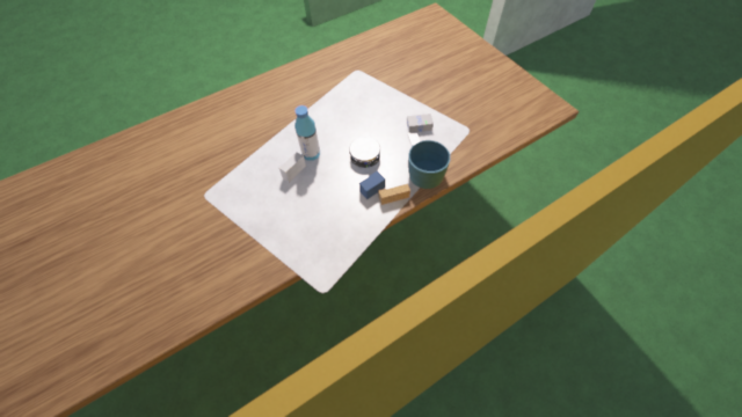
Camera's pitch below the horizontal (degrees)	58
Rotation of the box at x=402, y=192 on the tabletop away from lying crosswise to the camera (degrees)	17
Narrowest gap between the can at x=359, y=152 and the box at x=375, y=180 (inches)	1.6
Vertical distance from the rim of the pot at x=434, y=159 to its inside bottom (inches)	2.9
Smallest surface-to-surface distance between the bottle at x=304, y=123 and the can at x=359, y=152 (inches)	3.2
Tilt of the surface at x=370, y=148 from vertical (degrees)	90
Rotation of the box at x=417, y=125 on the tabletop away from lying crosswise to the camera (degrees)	8
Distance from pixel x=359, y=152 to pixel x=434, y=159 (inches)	7.7
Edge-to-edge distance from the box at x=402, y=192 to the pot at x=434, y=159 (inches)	0.9
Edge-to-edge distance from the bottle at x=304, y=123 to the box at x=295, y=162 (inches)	0.6
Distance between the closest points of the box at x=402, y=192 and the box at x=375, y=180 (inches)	0.5
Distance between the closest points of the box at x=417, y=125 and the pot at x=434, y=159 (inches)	4.0
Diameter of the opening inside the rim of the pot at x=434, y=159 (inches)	3.8
